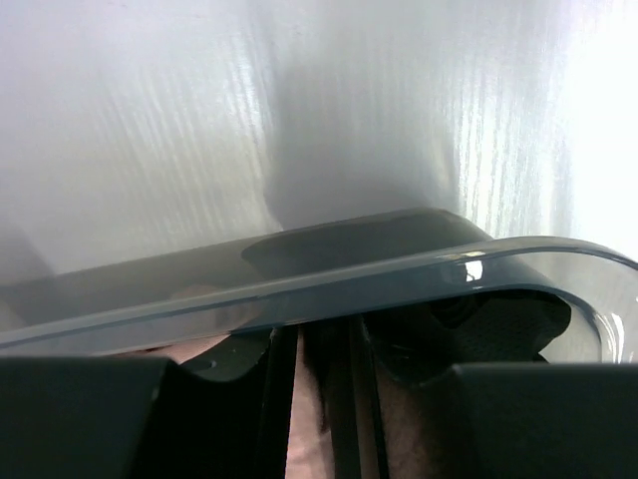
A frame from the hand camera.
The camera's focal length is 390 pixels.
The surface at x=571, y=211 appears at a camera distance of 16.9 cm.
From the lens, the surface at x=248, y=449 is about 6.4 cm away.
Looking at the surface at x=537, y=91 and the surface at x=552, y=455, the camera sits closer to the surface at x=552, y=455.
